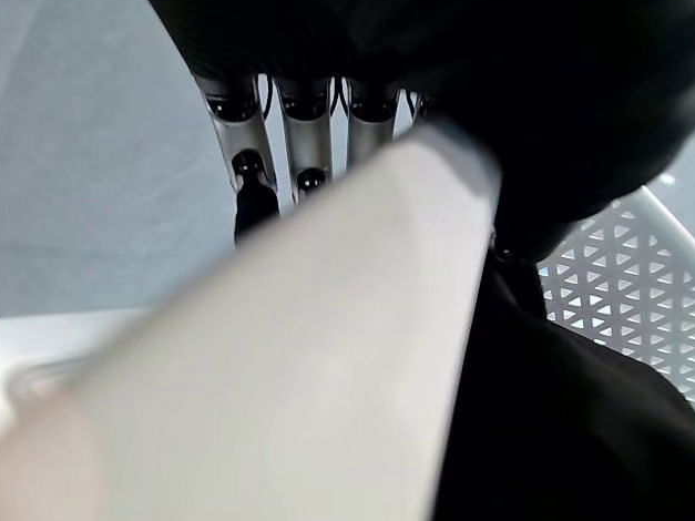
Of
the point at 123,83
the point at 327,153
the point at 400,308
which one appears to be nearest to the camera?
the point at 400,308

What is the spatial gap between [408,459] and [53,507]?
62mm

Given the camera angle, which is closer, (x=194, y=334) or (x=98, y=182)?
(x=194, y=334)

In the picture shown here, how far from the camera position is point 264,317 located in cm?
9.4

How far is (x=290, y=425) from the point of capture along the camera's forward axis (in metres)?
0.086

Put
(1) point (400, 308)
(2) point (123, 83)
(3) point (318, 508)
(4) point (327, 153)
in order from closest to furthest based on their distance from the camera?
(1) point (400, 308) → (3) point (318, 508) → (4) point (327, 153) → (2) point (123, 83)

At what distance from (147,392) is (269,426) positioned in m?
0.031

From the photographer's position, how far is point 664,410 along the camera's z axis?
1.87 inches

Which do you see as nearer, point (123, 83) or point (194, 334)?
point (194, 334)

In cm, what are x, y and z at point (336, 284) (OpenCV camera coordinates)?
(-0.3, 0.6, 8.6)

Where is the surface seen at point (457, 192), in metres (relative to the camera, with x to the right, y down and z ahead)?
(0.020, -0.012, 0.063)

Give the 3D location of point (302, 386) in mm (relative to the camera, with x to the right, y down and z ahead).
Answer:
(-12, 33, 90)

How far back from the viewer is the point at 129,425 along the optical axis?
0.271 feet

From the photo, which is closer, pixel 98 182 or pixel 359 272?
pixel 359 272

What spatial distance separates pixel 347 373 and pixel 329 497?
0.029 metres

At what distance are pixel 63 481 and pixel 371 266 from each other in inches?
3.36

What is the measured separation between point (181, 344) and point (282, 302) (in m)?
0.028

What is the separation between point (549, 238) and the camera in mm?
81

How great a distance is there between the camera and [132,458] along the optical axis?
7.9 cm

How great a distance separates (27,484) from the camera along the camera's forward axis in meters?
0.056

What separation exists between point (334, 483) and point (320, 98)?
118 mm

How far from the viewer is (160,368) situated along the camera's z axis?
0.088m

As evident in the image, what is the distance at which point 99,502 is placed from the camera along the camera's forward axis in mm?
74
